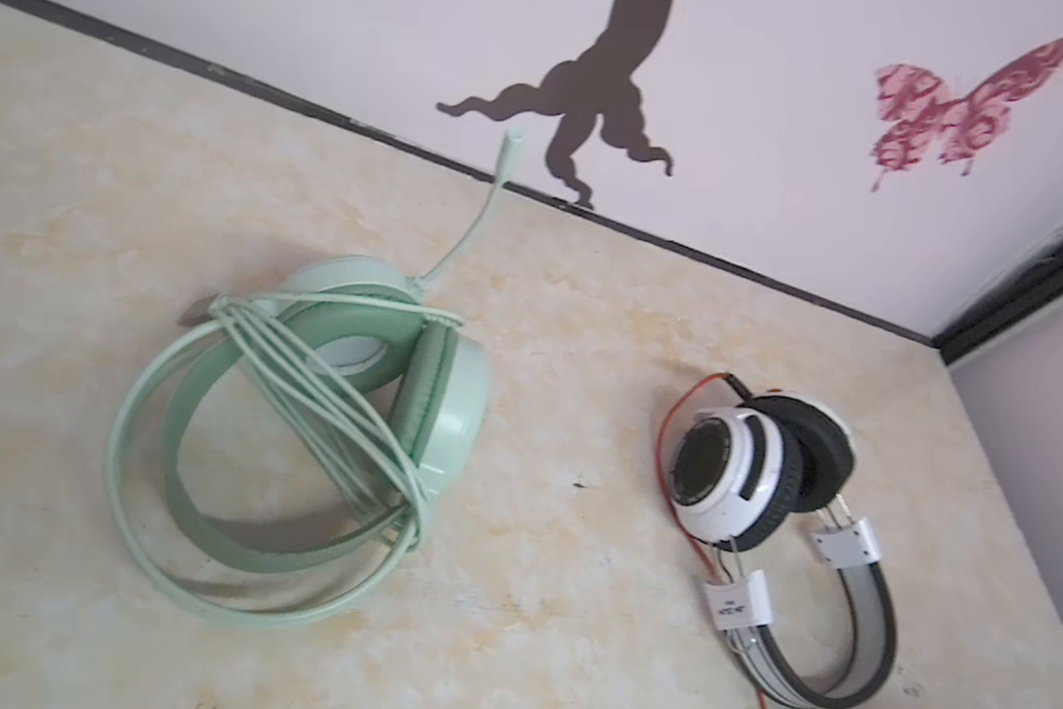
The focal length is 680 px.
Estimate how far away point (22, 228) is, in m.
0.429
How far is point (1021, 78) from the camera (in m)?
0.634
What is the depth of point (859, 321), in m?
0.806
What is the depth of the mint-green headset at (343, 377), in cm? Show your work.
Actual size ≈ 15.3 cm
Edges: (289, 280), (427, 527)
Size in pixels = √((427 − 289)² + (527 − 280)²) = 283 px
Distance from the camera = focal length × actual size ÷ size in pixels = 680 × 15.3 ÷ 283 = 36.8 cm
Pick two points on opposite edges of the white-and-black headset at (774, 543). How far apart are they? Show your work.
Actual size ≈ 12.8 cm
Edges: (711, 559), (868, 522)
Size in pixels = √((868 − 711)² + (559 − 522)²) = 161 px
